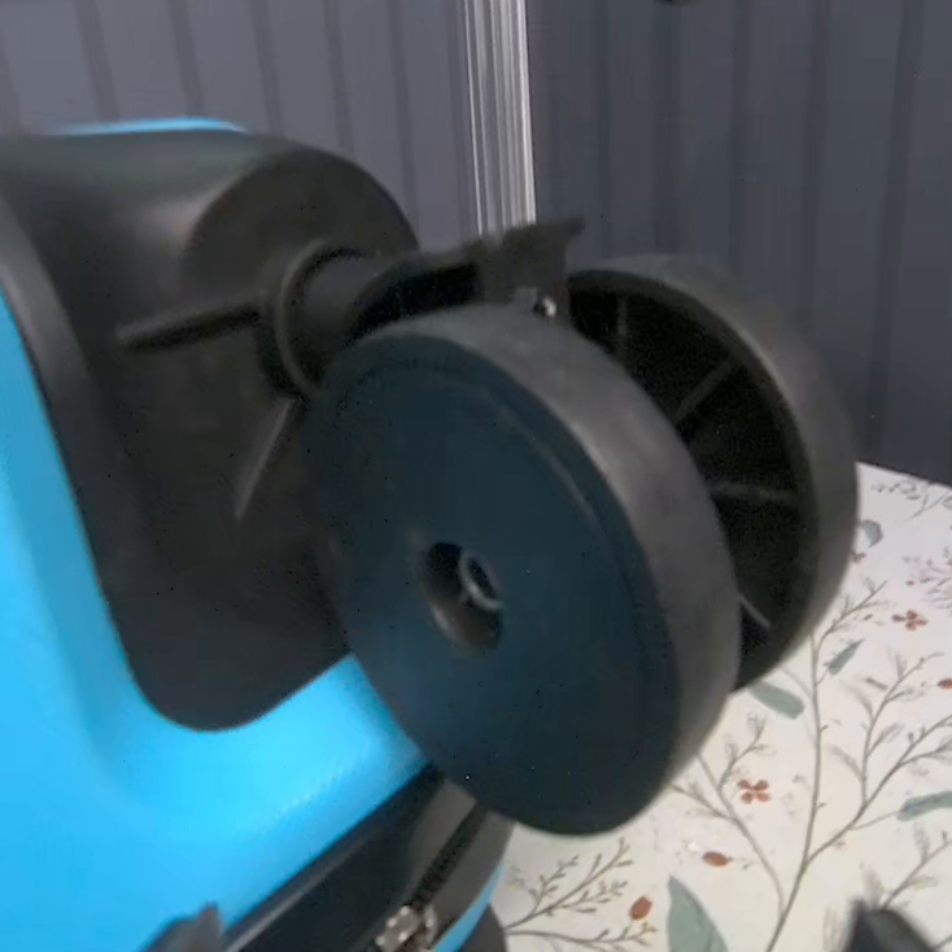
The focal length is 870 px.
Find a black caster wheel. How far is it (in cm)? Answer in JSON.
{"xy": [715, 357], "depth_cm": 10.4}
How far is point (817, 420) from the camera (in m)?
0.099
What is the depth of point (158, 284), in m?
0.111
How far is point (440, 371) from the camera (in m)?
0.086
